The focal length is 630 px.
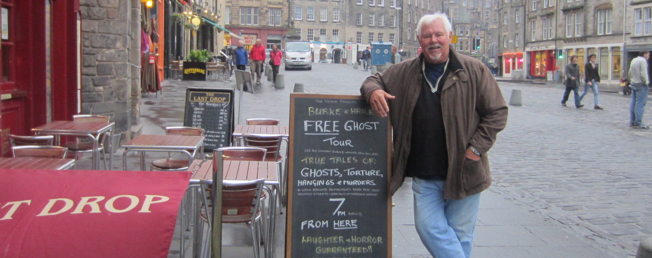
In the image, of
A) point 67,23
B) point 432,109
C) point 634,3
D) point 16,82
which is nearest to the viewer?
point 432,109

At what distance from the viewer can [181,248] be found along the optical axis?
15.2ft

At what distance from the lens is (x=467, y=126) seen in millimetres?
3459

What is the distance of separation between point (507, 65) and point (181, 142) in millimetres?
63766

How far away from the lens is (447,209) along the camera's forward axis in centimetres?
364

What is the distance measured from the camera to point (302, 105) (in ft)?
13.1

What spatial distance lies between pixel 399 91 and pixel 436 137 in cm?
37

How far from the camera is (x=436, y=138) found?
347 cm

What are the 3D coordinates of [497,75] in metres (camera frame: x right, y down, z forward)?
(17.38, -5.42, 63.47)

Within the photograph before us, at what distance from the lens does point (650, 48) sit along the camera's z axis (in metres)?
39.5

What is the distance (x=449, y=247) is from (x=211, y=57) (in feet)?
79.2

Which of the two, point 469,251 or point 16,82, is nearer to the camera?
point 469,251

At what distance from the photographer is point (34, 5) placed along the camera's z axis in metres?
7.25

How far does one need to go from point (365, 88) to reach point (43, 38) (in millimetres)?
5206

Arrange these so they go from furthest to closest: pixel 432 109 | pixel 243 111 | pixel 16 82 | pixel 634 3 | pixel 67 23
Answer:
pixel 634 3
pixel 243 111
pixel 67 23
pixel 16 82
pixel 432 109

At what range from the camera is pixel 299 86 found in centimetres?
1805

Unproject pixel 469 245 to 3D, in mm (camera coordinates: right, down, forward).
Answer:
(828, 670, 3609)

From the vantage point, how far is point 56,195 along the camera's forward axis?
7.61ft

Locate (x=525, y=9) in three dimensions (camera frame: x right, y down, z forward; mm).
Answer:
(18745, -11204, 58750)

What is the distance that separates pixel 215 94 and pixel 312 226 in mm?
4894

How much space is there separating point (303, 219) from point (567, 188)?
15.2 ft

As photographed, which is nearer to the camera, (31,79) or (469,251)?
(469,251)

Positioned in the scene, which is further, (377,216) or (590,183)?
(590,183)
